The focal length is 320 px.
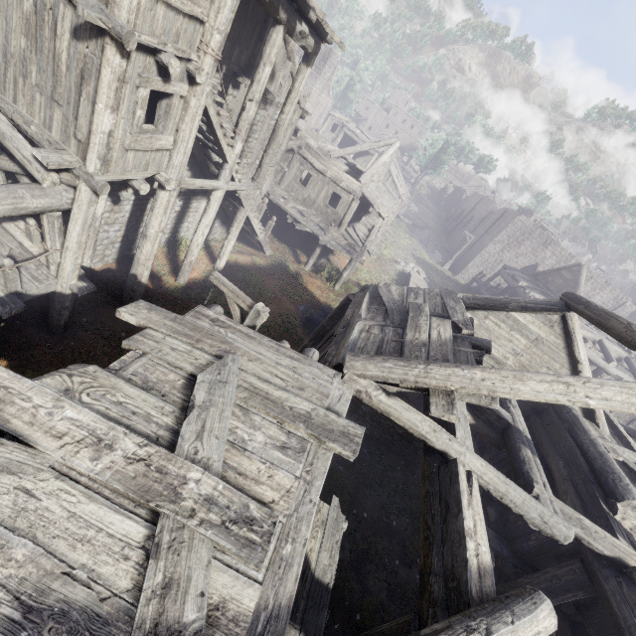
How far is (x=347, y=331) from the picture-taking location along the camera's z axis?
7.16m

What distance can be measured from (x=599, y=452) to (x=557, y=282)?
2309 centimetres

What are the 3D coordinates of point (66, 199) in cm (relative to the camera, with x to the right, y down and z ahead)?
(-580, -273, 732)

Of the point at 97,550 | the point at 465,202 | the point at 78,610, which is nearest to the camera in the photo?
the point at 78,610

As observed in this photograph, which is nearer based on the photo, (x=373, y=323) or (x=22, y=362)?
(x=373, y=323)

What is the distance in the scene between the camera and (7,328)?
856cm

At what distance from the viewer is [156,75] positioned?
22.4 ft

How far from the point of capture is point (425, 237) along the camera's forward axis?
44.3 m

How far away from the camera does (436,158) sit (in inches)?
2544

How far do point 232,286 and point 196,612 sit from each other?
18.5 feet

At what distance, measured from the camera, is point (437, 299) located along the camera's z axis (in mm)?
8453

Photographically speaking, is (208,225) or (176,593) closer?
(176,593)

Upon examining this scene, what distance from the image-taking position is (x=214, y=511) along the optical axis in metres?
2.82

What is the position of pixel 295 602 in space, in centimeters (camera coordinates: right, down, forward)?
(-37, 471, 527)

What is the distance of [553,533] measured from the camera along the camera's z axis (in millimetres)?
5480

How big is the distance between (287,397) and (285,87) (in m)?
15.1

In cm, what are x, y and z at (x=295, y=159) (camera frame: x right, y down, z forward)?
(-141, -1000, 2006)

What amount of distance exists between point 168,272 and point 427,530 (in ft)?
41.8

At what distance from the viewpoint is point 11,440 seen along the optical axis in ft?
9.19

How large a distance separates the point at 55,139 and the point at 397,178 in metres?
36.6

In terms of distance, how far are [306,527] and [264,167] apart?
12.6 metres

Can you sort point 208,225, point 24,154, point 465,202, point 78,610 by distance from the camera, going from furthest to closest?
1. point 465,202
2. point 208,225
3. point 24,154
4. point 78,610

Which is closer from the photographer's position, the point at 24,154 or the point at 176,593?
the point at 176,593
